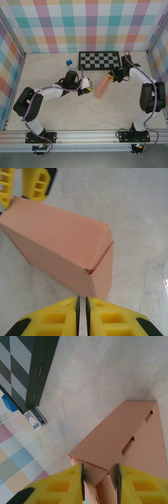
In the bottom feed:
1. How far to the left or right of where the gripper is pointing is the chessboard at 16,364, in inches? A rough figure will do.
From here, 5 inches to the left.
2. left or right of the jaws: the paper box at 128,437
Right, that's it.
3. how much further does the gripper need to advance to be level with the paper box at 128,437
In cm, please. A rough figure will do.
About 2 centimeters along the axis.
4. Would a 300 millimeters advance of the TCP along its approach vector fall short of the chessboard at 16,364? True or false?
False.
